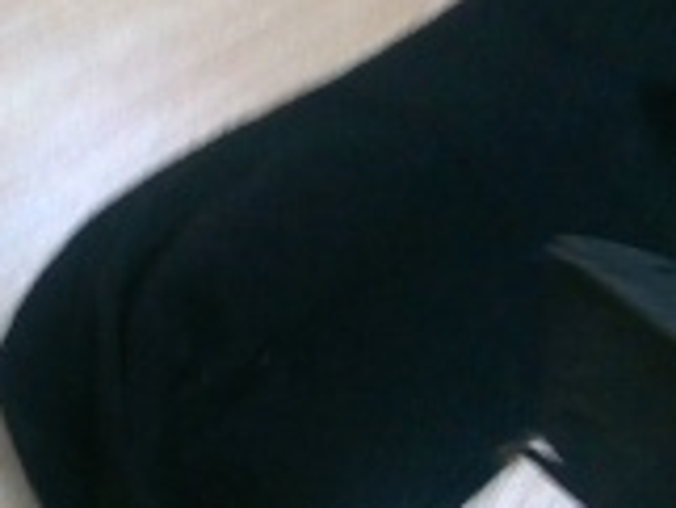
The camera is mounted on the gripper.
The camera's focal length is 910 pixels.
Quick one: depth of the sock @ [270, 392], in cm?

15.0 centimetres

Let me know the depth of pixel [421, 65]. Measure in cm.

20.4 centimetres

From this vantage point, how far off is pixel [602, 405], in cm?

9.3 centimetres

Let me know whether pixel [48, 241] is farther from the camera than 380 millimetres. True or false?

False

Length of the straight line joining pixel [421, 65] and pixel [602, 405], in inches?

4.9 inches

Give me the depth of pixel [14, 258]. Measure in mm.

154 millimetres

